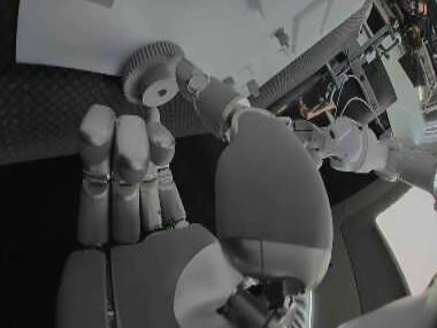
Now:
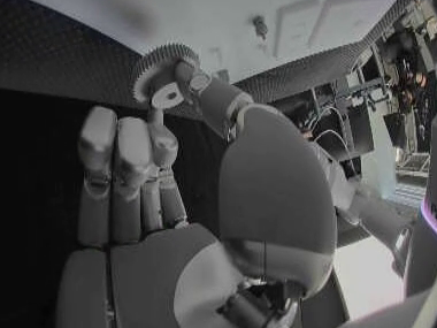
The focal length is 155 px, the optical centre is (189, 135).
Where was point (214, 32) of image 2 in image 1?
[245, 54]
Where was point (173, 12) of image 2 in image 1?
[214, 50]
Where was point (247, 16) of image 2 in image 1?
[271, 32]
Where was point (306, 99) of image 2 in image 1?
[322, 73]
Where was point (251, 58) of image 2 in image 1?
[274, 62]
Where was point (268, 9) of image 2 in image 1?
[286, 20]
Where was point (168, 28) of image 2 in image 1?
[209, 63]
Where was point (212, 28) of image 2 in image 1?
[244, 51]
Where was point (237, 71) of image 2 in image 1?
[263, 77]
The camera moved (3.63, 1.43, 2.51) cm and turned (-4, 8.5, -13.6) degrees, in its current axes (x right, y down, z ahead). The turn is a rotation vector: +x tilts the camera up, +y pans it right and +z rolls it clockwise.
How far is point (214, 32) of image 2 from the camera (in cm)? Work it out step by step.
In image 1: (245, 54)
Lens distortion: too large to triangulate
Depth ≈ 16.4 cm
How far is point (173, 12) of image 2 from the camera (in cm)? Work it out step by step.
In image 1: (214, 50)
Lens distortion: too large to triangulate
Depth ≈ 12.6 cm
